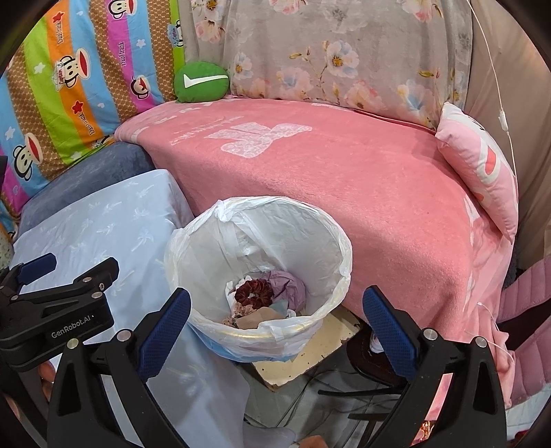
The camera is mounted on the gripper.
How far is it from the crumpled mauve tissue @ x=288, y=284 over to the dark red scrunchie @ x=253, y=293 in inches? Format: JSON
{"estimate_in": 2.9}
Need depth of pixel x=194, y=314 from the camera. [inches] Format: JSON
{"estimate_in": 8.1}
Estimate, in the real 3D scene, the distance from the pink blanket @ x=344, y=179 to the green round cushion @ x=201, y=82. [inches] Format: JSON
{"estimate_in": 45.4}
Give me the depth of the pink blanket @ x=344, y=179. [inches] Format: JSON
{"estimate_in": 14.6}
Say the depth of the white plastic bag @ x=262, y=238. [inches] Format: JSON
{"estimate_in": 15.8}
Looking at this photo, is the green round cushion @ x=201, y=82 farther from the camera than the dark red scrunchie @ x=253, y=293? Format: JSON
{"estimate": true}
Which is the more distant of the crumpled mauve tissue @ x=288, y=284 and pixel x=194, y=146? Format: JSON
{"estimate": "pixel x=194, y=146"}
